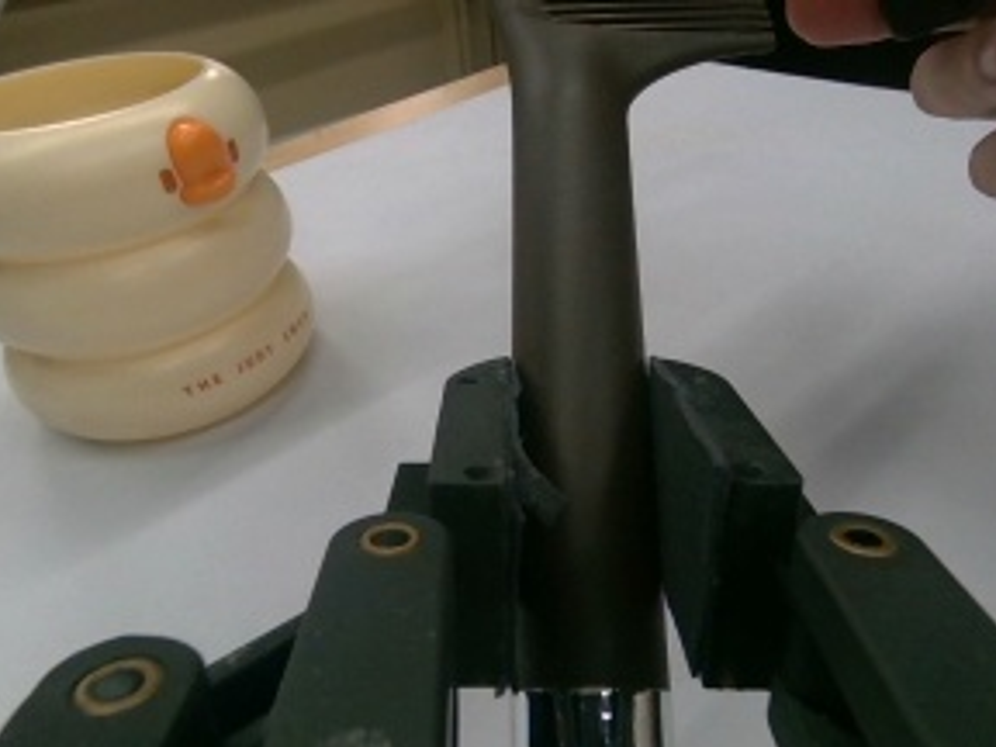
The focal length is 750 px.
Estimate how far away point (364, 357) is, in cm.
27.5
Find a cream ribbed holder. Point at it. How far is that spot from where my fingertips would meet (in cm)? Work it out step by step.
Where the fingertips would meet: at (571, 428), depth ≈ 11.2 cm
Cream ribbed holder: at (91, 188), depth ≈ 19.1 cm
Forward = object depth − fingertip depth = 19.1 − 11.2 = 7.9 cm
Right of the fingertips ≈ -11.6 cm
Down from the fingertips ≈ -6.0 cm
Straight-line distance = √(forward² + right² + down²) = √(7.9² + (-11.6)² + (-6.0)²) = 15.3 cm
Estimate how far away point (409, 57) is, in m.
1.600
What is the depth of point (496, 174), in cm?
40.0
